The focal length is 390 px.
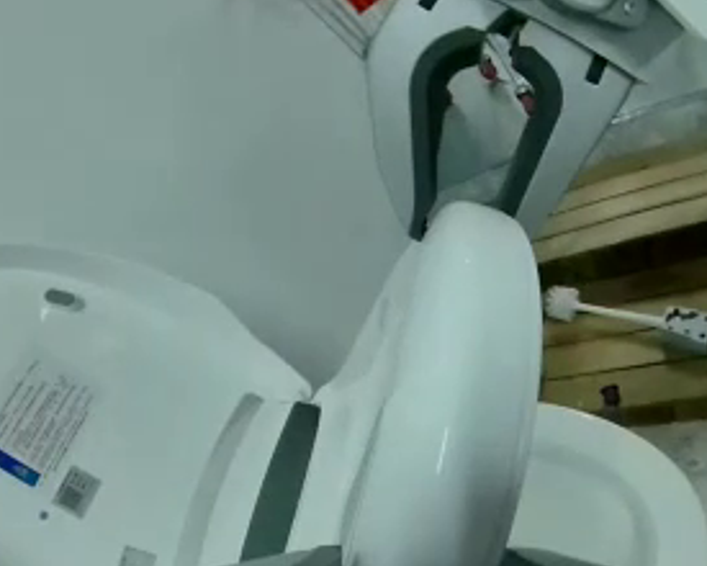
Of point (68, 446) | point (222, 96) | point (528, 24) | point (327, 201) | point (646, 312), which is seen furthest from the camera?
point (327, 201)

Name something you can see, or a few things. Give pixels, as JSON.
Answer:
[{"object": "toilet seat", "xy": [443, 402]}, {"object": "raised lid", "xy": [32, 430]}, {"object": "bowl", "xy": [605, 510]}]

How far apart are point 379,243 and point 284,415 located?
668 mm

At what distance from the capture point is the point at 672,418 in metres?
0.560

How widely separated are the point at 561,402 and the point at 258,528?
1.976 feet

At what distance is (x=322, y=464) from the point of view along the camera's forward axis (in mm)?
456

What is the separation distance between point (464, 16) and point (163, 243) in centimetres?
62.6

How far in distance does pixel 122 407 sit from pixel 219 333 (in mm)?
156

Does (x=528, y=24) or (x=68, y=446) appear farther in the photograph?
(x=68, y=446)

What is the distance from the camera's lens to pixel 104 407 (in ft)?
1.413

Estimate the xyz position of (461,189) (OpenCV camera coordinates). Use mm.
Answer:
(317, -289, 1152)

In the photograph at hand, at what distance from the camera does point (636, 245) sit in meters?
0.729

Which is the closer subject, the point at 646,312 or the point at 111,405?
the point at 111,405

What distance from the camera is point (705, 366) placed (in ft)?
1.743

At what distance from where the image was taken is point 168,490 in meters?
0.425

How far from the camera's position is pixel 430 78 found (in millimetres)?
161

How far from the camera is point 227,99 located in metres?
0.841

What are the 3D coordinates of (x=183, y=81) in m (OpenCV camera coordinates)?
(-0.351, -0.418, 0.772)
